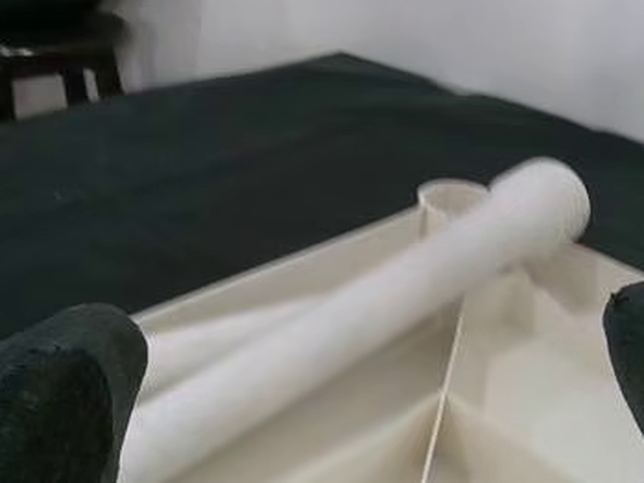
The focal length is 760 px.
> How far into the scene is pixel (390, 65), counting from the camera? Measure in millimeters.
866
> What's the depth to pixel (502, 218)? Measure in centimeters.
39
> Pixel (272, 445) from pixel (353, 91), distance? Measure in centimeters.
54
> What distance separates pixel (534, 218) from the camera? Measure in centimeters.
40
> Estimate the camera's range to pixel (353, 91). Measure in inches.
31
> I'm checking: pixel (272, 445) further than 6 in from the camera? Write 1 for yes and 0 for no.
1
